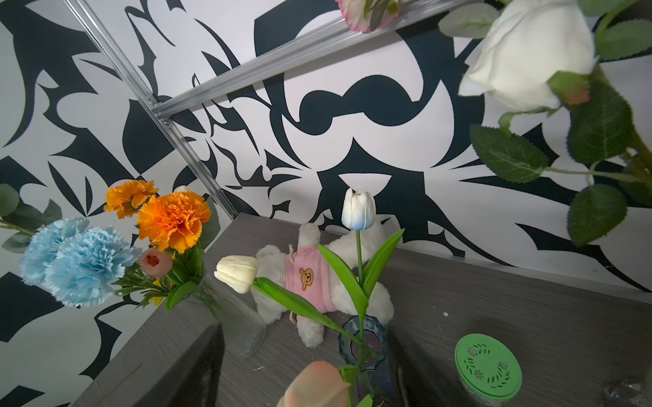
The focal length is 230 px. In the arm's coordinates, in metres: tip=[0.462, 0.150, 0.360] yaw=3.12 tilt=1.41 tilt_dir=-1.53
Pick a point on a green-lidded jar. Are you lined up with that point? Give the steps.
Green-lidded jar: pixel (489, 366)
Where the gripper would land, going straight down: (354, 388)
Offset right in the image: about 0.122 m
Offset up in the image: about 0.074 m
Image right, in the arm's axes = (cos(yaw), sin(yaw)) = (cos(3.12), sin(3.12)) = (-1.000, 0.022)
Image up, in the arm's axes = (-sin(yaw), cos(yaw)) = (-0.022, -1.000)
Move = offset right * image right + offset up * image up = 0.122 * (-1.000, 0.022) + 0.074 * (-0.022, -1.000) = (-0.124, -0.071) m
Goal = tip + move = (0.462, 0.150) + (-0.124, -0.071) = (0.338, 0.079) m
Length of the move = sqrt((-0.124)^2 + (-0.071)^2) = 0.143 m
Lined up (within 0.02 m)? 0.143 >= 0.02, so no
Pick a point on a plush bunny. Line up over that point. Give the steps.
Plush bunny: pixel (307, 278)
Where the gripper would land, going straight down: (354, 388)
Offset right in the image: about -0.114 m
Offset up in the image: about 0.231 m
Image right, in the arm's axes = (cos(yaw), sin(yaw)) = (cos(3.12), sin(3.12)) = (-1.000, 0.022)
Image up, in the arm's axes = (-sin(yaw), cos(yaw)) = (-0.022, -1.000)
Move = offset right * image right + offset up * image up = -0.114 * (-1.000, 0.022) + 0.231 * (-0.022, -1.000) = (0.109, -0.234) m
Goal = tip + move = (0.462, 0.150) + (0.109, -0.234) = (0.571, -0.084) m
Length of the move = sqrt(0.109^2 + (-0.234)^2) = 0.258 m
Lined up already (within 0.02 m)? 0.258 >= 0.02, so no
